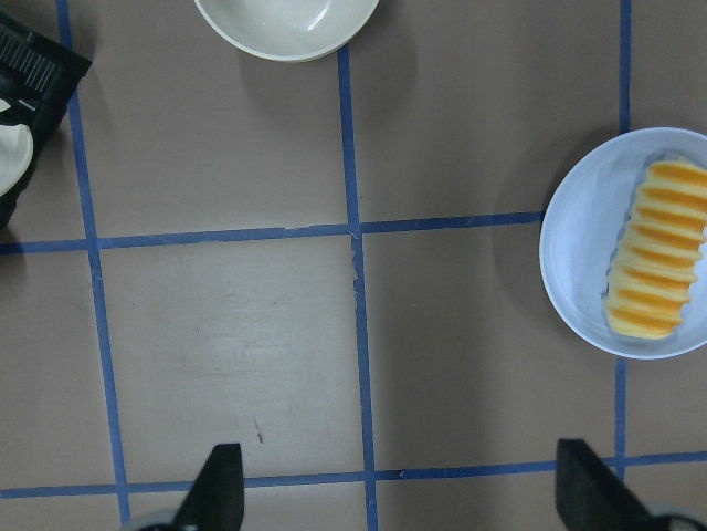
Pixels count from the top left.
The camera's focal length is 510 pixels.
1. What's the camera depth reading for point (576, 28)?
(A) 44.2 cm (B) 11.6 cm (C) 22.7 cm (D) 6.0 cm
A
2. camera to point (124, 386) distance pls
(A) 48.5 cm (B) 95.7 cm
A
3. Looking at this photo, what's the depth of point (169, 507)?
(A) 23.0 cm (B) 50.0 cm (C) 10.6 cm
B
4. Checking: how far is point (206, 362) from my camera right now?
(A) 24.1 cm (B) 6.1 cm (C) 48.2 cm (D) 12.1 cm
C
